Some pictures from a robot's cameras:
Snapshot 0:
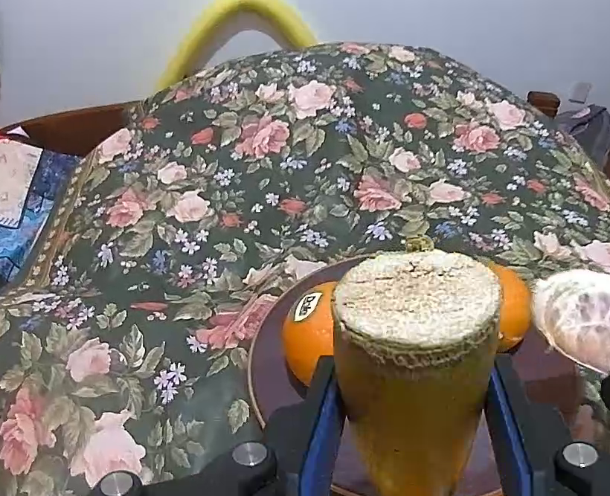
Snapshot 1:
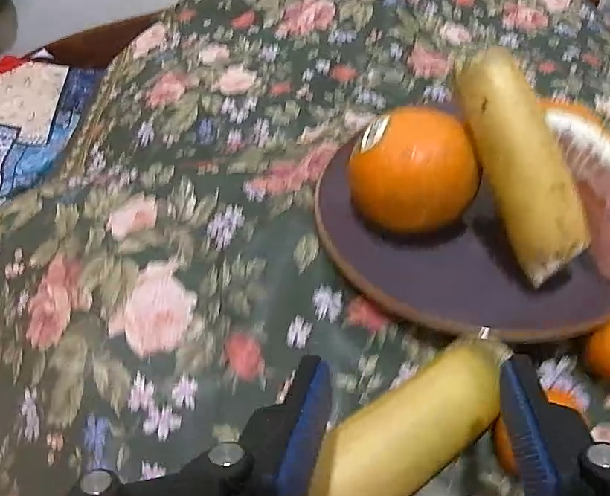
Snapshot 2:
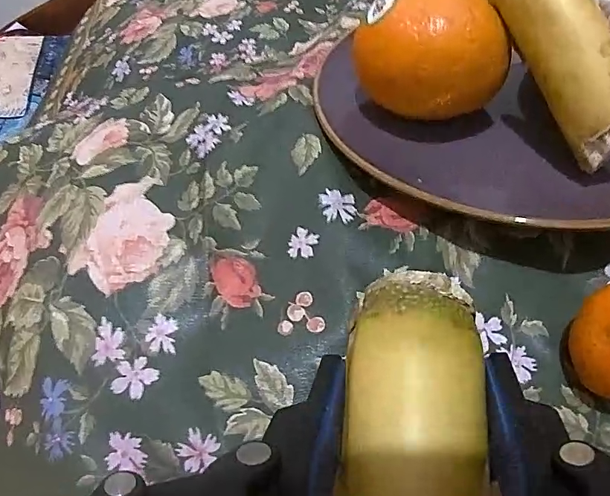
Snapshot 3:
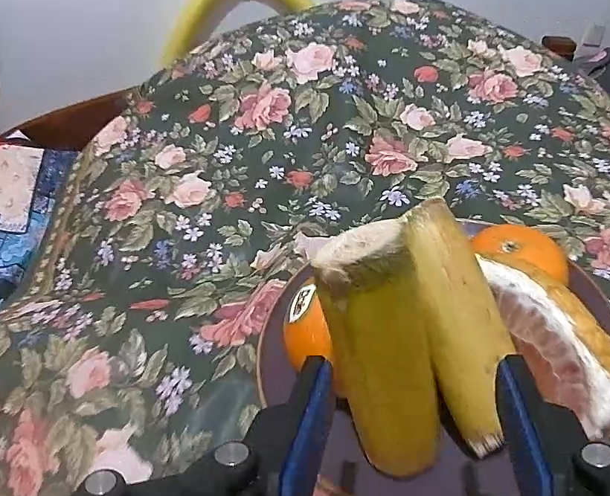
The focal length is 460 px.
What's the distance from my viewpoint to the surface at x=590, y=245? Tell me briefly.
Maybe 10.8 inches.
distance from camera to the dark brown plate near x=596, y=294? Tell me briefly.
It's 8.7 inches away.
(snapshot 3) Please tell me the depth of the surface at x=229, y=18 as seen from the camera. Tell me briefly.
I'd say 48.6 inches.
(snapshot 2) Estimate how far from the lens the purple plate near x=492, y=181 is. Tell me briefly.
Close to 6.2 inches.
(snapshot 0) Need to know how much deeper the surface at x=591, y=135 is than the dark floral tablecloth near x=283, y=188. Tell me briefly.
My estimate is 32.4 inches.
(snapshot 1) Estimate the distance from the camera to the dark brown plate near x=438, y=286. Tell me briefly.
Around 8.0 inches.
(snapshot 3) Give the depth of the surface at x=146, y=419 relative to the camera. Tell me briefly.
8.7 inches, roughly.
